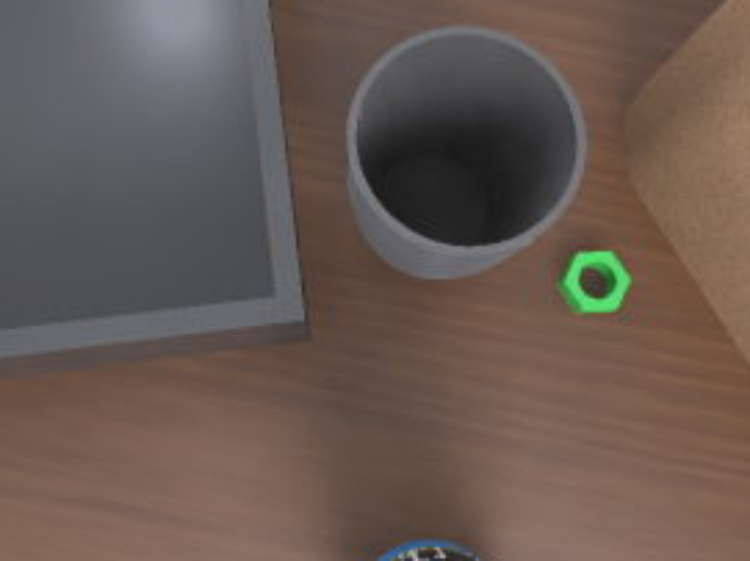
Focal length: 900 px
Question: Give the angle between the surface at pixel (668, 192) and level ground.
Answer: 90°.

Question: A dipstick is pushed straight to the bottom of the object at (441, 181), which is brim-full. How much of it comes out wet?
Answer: 8.5 centimetres.

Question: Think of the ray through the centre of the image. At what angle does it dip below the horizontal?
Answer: 81°.

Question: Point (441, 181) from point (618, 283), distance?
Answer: 6.8 centimetres.

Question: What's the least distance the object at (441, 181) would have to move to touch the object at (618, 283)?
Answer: 2.7 centimetres.

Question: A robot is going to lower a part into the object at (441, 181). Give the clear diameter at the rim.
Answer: 5.5 centimetres.

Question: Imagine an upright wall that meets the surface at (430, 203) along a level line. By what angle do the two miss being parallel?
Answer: 90°.

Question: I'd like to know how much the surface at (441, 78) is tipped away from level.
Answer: 88°.

